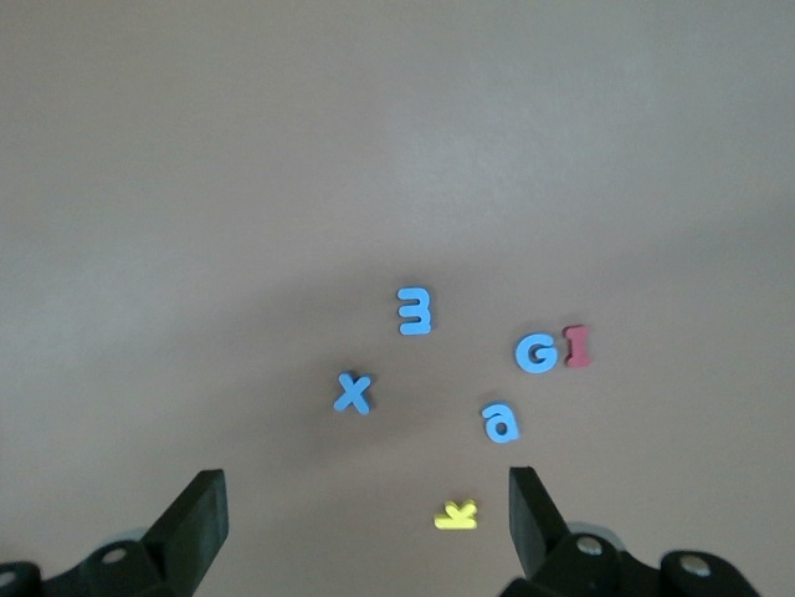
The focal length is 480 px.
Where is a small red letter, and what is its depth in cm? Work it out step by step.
Pixel: (576, 346)
Opposite edges: (575, 324), (578, 367)
Apparent size = √((578 - 575)² + (367 - 324)²) = 43 px
True size ≈ 3.5 cm
Depth = focal length · true size / apparent size = 480 · 3.5 / 43 = 39.1 cm
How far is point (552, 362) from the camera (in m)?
0.386
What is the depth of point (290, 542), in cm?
43.1
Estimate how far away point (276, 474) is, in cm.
42.1
